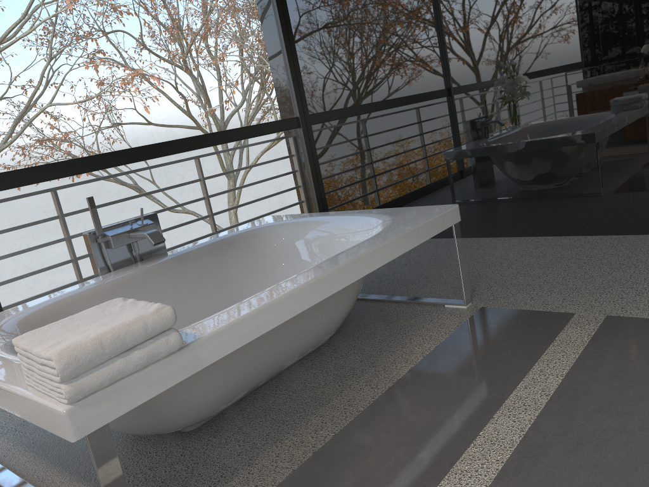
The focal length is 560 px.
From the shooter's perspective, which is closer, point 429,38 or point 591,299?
point 591,299

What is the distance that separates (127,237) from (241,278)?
0.62 metres

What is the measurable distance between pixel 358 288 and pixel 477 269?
3.50ft

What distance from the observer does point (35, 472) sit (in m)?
2.02

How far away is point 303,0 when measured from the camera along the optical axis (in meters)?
4.34

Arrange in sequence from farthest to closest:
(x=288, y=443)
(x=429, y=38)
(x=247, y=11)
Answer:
(x=247, y=11)
(x=429, y=38)
(x=288, y=443)

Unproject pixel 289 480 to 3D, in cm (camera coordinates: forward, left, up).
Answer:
(168, 11, -72)

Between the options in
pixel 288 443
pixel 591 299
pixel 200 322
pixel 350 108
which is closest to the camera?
pixel 200 322

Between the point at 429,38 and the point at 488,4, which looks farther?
the point at 429,38

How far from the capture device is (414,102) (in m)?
3.98

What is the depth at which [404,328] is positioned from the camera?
8.67ft

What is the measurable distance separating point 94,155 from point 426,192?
226cm

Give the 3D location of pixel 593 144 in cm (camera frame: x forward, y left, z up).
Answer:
(332, -159, 55)

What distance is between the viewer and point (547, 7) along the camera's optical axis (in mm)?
3265

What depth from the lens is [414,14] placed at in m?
3.80

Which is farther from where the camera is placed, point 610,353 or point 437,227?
point 437,227

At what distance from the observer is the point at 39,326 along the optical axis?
7.44 feet

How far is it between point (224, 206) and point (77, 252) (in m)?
1.59

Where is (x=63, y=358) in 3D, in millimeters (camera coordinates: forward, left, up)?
(1257, 583, -270)

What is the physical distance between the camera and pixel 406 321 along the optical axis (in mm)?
2721

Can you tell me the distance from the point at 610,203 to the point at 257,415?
8.13ft

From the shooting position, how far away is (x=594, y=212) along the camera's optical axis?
342 centimetres

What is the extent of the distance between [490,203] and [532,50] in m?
1.01
